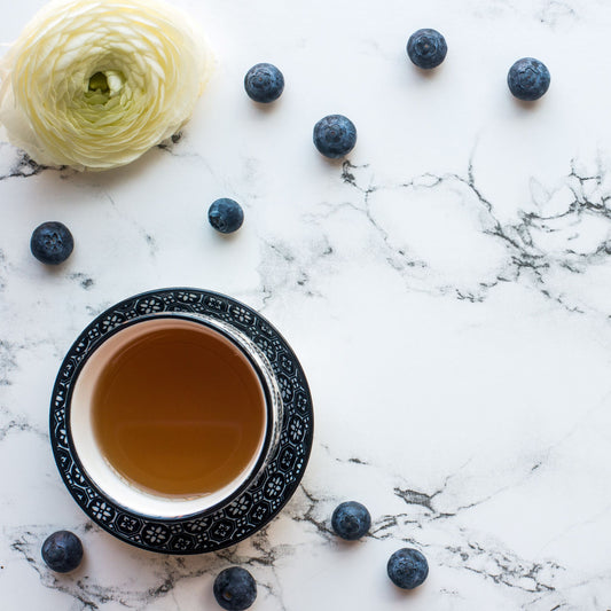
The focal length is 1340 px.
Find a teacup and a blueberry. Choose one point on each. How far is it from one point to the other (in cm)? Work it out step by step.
Teacup: pixel (165, 413), depth ≈ 51.3 cm
Blueberry: pixel (335, 135), depth ≈ 52.4 cm
Offset in the image plane ≈ 12.6 cm
Depth offset = 52.4 - 51.3 = 1.1 cm
Distance = √(offset in the image plane² + depth offset²) = √(12.6² + 1.1²) = 12.6 cm
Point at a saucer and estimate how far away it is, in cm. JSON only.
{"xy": [253, 496], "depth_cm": 51.6}
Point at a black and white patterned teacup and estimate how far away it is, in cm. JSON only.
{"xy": [112, 475], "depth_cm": 50.9}
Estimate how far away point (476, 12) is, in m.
0.54
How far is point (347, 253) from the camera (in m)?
0.54
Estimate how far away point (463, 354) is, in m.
0.54
